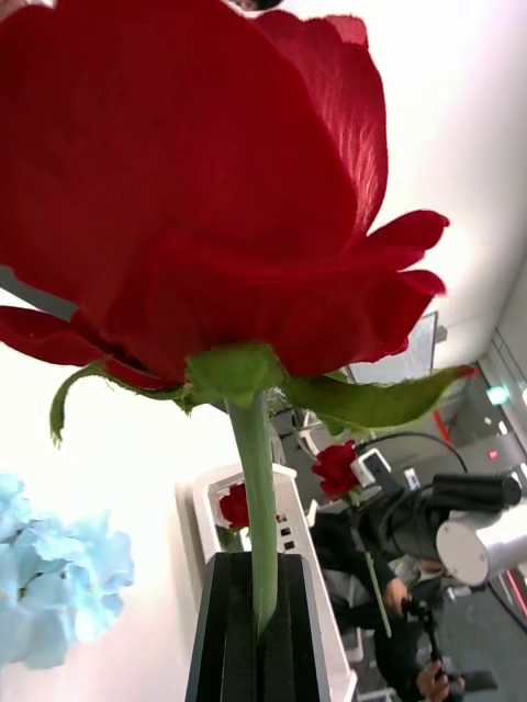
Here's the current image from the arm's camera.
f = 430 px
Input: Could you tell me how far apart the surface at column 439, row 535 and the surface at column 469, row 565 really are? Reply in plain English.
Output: Straight-line distance, the surface at column 439, row 535 to the surface at column 469, row 565: 0.04 meters.
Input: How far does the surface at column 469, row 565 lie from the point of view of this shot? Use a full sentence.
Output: Seen from the camera, the surface at column 469, row 565 lies at a depth of 0.44 meters.
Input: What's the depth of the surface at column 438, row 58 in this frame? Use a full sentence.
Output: The distance from the camera to the surface at column 438, row 58 is 1.90 meters.
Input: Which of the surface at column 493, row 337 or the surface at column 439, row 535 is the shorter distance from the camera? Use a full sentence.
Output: Between the surface at column 493, row 337 and the surface at column 439, row 535, the one that comes first in depth is the surface at column 439, row 535.
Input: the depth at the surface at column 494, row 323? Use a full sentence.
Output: Seen from the camera, the surface at column 494, row 323 lies at a depth of 4.75 meters.
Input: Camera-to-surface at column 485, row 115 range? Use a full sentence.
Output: The surface at column 485, row 115 appears at a camera distance of 2.24 meters.
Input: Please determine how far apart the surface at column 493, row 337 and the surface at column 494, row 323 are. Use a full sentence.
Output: The vector from the surface at column 493, row 337 to the surface at column 494, row 323 has a length of 0.26 meters.
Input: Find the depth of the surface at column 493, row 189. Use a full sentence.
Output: The surface at column 493, row 189 appears at a camera distance of 2.78 meters.
